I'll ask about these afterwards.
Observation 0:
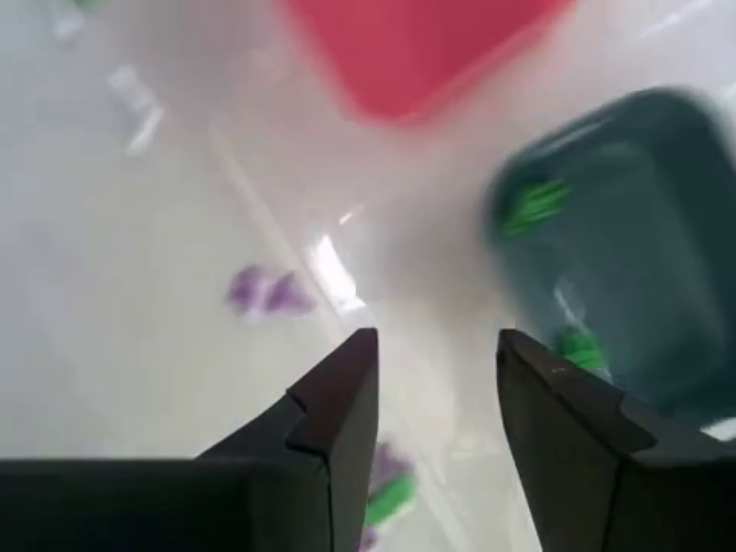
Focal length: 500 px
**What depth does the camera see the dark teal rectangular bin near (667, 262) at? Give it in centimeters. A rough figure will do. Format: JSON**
{"value_cm": 24}

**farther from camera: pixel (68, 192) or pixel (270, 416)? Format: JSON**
{"value": "pixel (68, 192)"}

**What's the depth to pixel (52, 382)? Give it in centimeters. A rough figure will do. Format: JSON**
{"value_cm": 30}

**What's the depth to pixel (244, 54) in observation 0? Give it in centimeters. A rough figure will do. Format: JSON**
{"value_cm": 27}

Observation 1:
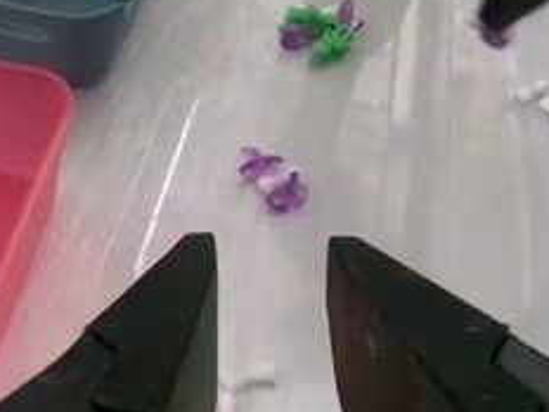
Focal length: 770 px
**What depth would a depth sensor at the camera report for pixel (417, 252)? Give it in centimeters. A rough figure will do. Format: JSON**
{"value_cm": 39}

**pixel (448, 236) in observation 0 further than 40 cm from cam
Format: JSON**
{"value": false}

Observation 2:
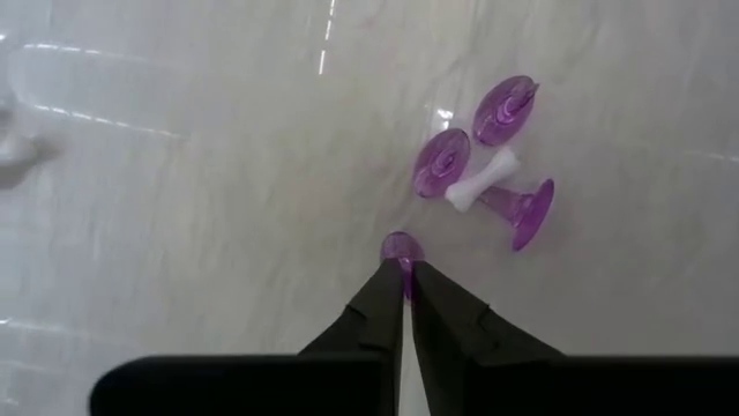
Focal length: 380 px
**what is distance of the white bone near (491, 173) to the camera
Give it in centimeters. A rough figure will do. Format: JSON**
{"value_cm": 12}

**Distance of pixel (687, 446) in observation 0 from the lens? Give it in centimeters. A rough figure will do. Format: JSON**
{"value_cm": 6}

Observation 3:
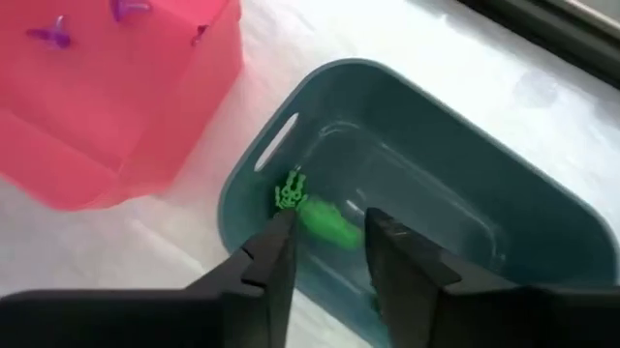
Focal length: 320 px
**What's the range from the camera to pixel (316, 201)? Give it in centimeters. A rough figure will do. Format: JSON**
{"value_cm": 18}

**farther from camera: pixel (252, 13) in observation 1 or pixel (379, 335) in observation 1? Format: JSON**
{"value": "pixel (252, 13) in observation 1"}

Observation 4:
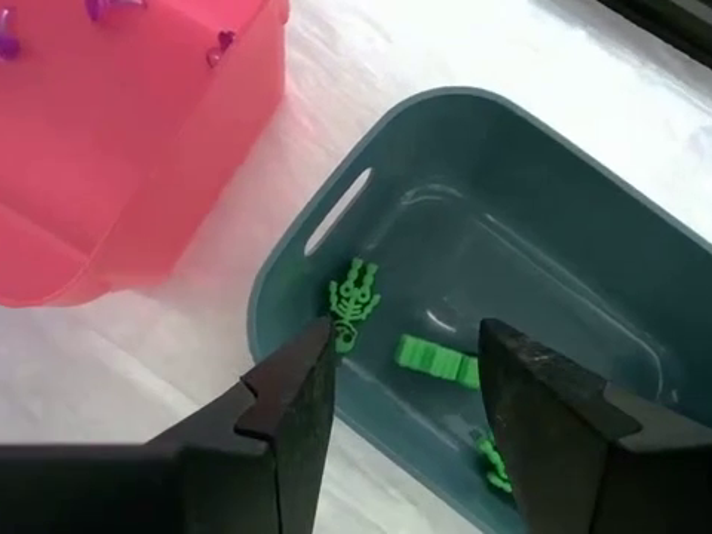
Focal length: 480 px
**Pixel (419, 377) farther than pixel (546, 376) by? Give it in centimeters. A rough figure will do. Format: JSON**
{"value_cm": 11}

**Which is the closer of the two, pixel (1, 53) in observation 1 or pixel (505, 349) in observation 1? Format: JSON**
{"value": "pixel (505, 349) in observation 1"}

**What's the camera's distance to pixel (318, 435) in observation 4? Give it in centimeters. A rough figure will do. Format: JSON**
{"value_cm": 8}

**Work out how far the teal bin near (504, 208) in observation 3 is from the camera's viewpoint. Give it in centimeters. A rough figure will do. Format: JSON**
{"value_cm": 16}

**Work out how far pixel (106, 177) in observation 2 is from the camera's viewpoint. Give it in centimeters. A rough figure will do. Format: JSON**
{"value_cm": 13}

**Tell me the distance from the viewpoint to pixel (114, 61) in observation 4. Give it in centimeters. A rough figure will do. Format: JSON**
{"value_cm": 20}

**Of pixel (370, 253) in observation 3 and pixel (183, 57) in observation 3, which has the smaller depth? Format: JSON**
{"value": "pixel (370, 253) in observation 3"}

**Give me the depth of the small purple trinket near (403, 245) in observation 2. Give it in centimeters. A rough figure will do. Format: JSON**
{"value_cm": 12}

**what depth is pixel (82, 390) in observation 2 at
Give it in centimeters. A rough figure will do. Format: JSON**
{"value_cm": 13}

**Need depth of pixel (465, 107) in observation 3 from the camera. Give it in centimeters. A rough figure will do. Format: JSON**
{"value_cm": 19}

